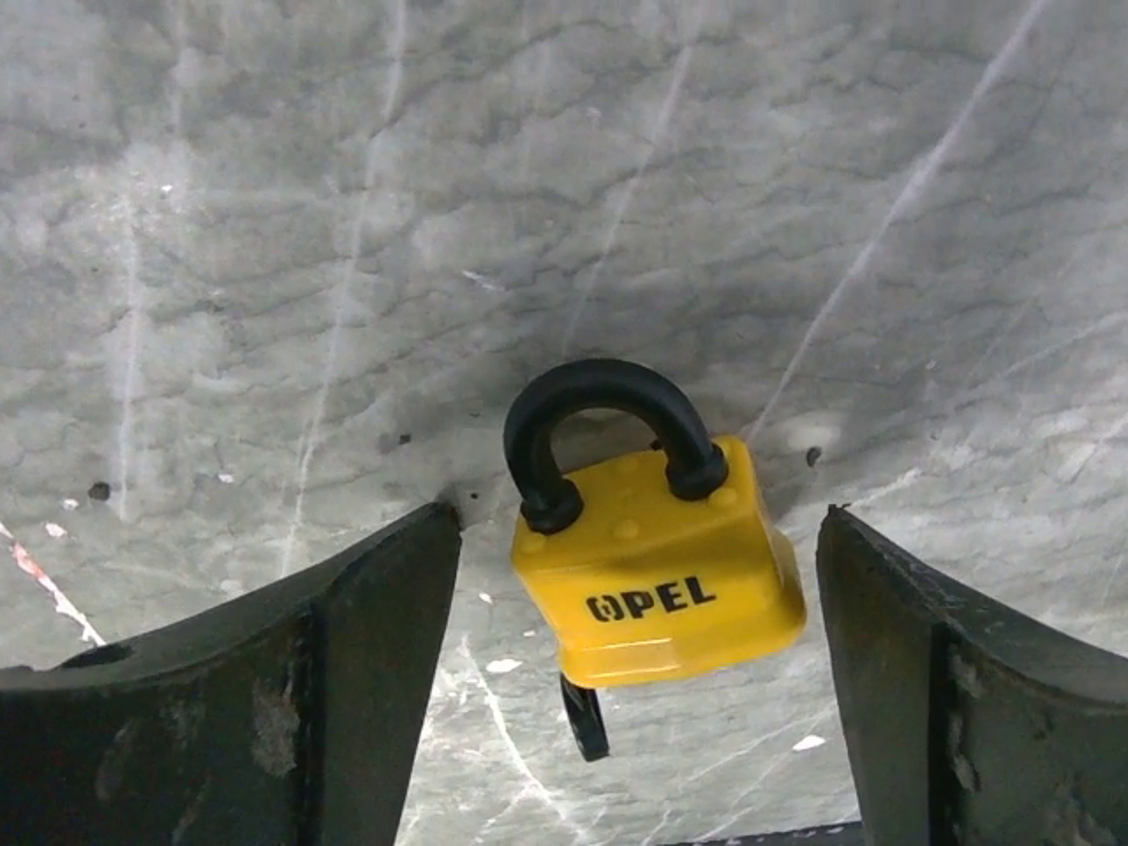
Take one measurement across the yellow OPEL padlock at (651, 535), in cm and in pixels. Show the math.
Real span ≈ 4.5 cm
Edges: (523, 582), (760, 497)
Span in pixels = sqrt((760 - 523)^2 + (582 - 497)^2) = 252 px
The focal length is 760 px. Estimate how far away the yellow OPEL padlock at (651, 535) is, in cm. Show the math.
Distance = focal length * real span / span in pixels = 760 * 4.5 / 252 = 13.6 cm
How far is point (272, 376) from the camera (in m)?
0.124
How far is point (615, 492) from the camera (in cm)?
13.7
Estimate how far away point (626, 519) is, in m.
0.133
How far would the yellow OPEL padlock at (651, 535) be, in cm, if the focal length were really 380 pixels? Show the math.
Distance = focal length * real span / span in pixels = 380 * 4.5 / 252 = 6.8 cm
